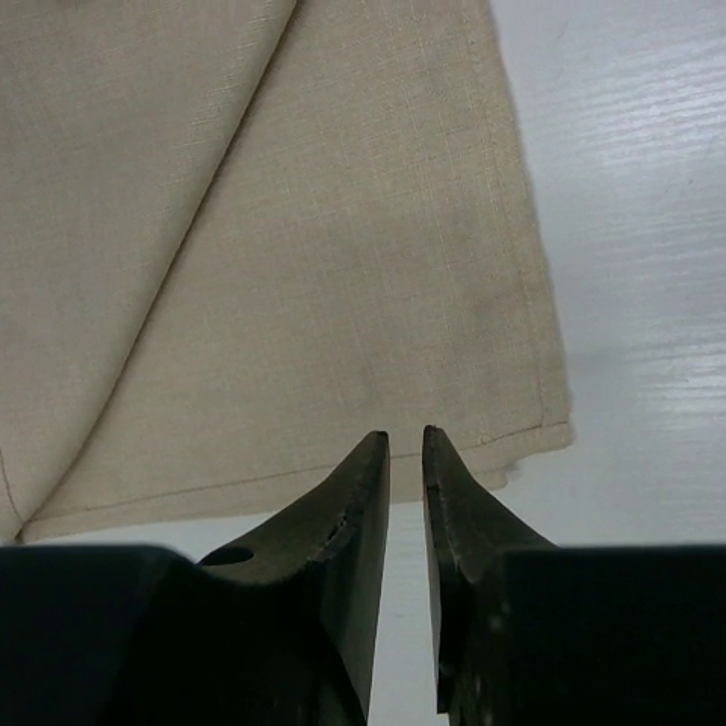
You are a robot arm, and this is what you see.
Prompt: How far is the soft beige woven napkin @ (239,245) laterally from where the fingertips are?
Response: The left/right gap between the gripper fingers and the soft beige woven napkin @ (239,245) measures 6.5 cm left.

Prompt: Does the TCP fall short of the soft beige woven napkin @ (239,245) after 13 cm along its heading? Reply YES or NO.
Response: NO

